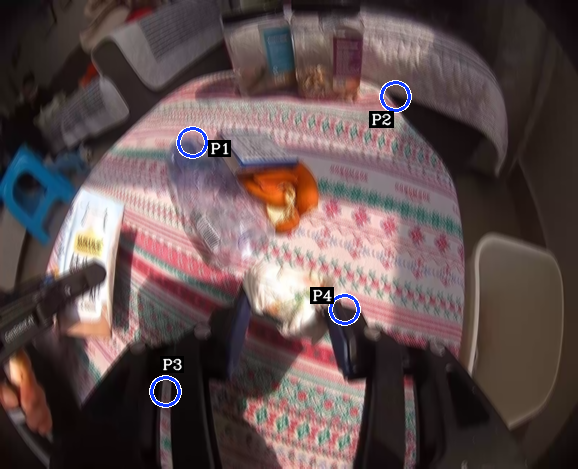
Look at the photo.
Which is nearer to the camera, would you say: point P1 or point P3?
Closer: point P3

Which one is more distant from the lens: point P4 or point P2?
My answer is point P2.

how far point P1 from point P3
The distance is about 10 inches.

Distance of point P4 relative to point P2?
It's about 15 inches.

